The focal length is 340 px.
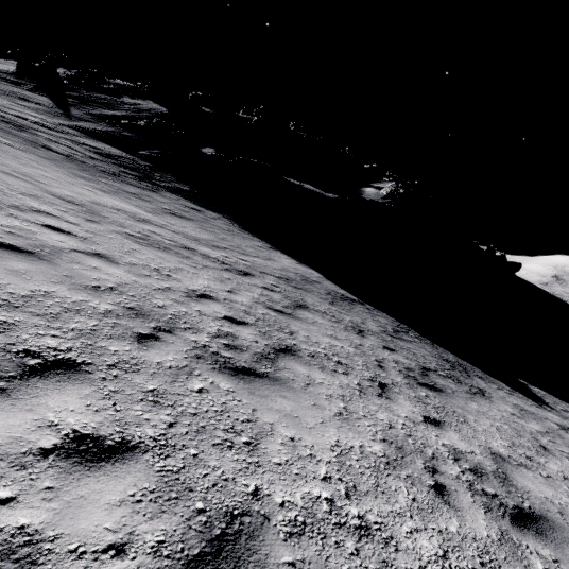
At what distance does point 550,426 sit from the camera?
10.8 metres

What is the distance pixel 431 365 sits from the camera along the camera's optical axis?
11.1 meters

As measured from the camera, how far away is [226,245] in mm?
14158

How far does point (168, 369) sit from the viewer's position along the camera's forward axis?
157 inches

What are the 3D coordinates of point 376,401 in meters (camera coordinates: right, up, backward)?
(1.60, -2.05, -6.13)

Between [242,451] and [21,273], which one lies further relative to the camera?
[21,273]

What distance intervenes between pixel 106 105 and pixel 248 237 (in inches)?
1092

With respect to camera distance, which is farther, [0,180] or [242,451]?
[0,180]

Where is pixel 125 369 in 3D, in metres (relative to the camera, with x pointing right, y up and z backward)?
(-1.69, -0.90, -3.62)

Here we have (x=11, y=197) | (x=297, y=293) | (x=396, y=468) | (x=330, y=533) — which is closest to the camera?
(x=330, y=533)

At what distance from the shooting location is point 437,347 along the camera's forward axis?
14213 mm

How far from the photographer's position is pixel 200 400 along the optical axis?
3738 mm

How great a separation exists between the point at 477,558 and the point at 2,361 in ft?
15.6

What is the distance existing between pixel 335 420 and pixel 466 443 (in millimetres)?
3082

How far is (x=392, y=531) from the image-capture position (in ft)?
10.7

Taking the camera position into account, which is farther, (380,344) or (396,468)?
(380,344)

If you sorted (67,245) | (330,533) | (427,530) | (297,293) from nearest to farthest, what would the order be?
(330,533), (427,530), (67,245), (297,293)

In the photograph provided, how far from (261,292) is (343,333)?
263 centimetres

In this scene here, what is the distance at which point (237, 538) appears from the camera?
244 centimetres

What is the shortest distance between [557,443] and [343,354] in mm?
6493

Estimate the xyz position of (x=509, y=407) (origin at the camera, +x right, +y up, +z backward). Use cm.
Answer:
(680, -370, -1072)

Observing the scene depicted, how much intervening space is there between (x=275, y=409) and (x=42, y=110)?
100.0ft

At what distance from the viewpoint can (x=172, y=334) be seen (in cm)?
487
